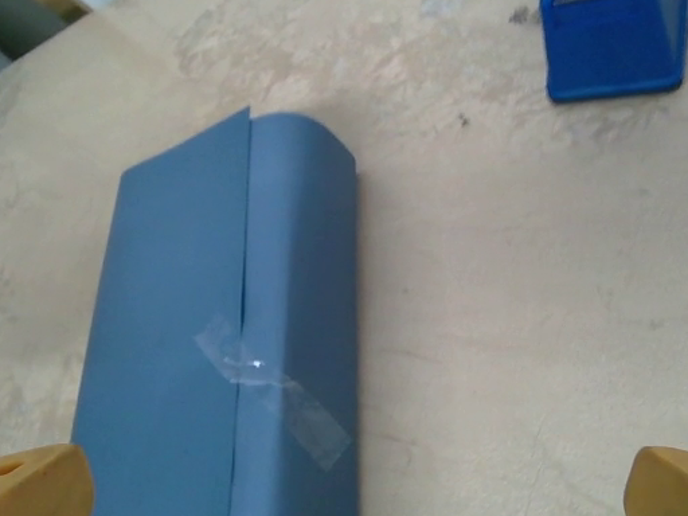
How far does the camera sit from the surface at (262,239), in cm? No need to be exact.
26 cm

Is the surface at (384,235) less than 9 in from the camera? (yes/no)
no

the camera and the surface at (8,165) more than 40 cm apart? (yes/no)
yes

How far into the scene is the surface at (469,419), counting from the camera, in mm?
250 mm

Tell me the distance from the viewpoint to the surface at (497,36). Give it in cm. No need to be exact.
32 cm

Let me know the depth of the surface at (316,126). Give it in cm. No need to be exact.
29 cm

